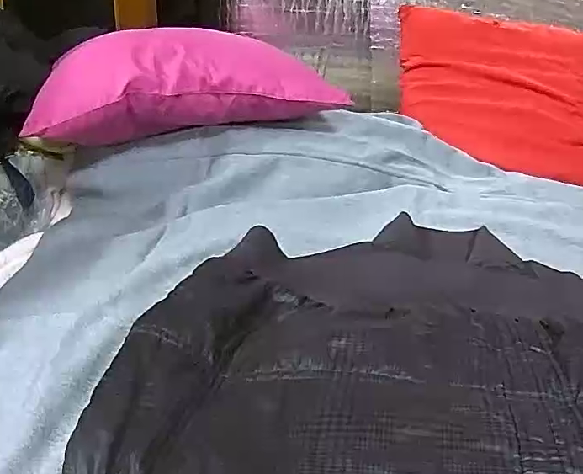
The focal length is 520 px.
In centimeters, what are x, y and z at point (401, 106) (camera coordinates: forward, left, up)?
(87.8, -18.7, 23.5)

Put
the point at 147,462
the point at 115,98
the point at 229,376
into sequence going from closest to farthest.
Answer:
the point at 147,462 < the point at 229,376 < the point at 115,98

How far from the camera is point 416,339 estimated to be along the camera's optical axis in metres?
0.32

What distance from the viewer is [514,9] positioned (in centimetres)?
88.6

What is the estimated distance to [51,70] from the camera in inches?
24.90

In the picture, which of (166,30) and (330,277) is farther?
(166,30)

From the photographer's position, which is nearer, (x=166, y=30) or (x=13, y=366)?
(x=13, y=366)

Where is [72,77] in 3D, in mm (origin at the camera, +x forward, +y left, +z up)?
(557, 252, 202)

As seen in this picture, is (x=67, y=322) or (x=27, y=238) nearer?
(x=67, y=322)

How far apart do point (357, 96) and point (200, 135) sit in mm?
496

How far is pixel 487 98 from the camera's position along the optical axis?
33.52 inches

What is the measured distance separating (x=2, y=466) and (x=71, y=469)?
10.0cm

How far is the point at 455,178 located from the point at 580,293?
0.32 meters

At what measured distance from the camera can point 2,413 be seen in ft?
1.10

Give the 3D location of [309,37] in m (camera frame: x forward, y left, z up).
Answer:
(1.022, -0.033, 0.420)

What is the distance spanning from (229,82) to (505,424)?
0.50 metres

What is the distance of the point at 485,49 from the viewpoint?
871mm

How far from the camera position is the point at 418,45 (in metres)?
0.90

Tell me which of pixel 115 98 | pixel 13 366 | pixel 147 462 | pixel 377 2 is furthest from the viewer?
pixel 377 2

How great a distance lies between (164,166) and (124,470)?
472 millimetres

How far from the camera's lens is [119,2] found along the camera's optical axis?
0.84m

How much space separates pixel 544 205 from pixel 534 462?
50.7 centimetres

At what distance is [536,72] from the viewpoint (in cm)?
84.5
